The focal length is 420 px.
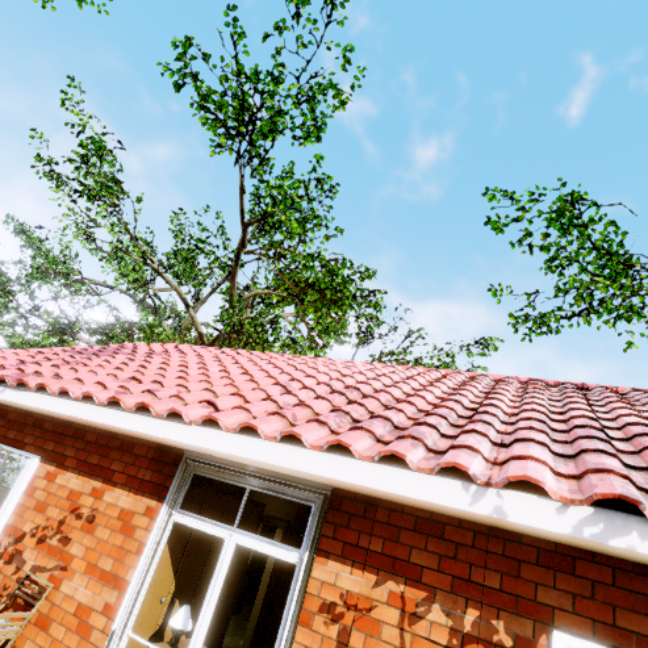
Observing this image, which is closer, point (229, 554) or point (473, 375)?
point (229, 554)

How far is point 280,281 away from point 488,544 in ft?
56.0

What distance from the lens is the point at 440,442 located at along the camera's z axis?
411 cm

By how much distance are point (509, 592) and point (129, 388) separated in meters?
4.93

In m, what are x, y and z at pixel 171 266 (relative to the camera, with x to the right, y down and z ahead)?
(-11.58, -4.32, 32.23)

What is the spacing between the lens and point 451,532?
364 centimetres

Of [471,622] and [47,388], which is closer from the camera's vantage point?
[471,622]

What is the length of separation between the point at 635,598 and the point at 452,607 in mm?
1306

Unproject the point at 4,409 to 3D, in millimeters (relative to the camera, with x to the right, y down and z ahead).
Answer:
(-5275, 1430, 7013)

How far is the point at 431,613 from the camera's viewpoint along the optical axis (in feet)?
11.2

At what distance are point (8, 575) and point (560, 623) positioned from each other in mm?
6144

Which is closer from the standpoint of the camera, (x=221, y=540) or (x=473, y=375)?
(x=221, y=540)

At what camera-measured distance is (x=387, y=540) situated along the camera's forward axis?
3804 millimetres

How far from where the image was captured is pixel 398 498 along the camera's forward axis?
11.9 feet

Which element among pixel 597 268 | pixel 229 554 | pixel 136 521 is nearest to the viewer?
pixel 229 554

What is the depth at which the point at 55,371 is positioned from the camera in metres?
6.88

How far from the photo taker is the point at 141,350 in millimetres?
10293

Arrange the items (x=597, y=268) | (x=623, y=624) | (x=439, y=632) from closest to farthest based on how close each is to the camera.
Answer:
(x=623, y=624) → (x=439, y=632) → (x=597, y=268)

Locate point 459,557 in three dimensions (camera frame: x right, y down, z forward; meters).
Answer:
(1.15, 1.99, 3.52)

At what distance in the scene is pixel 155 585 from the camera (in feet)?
15.9

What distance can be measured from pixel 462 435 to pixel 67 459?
208 inches

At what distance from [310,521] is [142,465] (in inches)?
95.9

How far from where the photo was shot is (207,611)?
4.13 meters
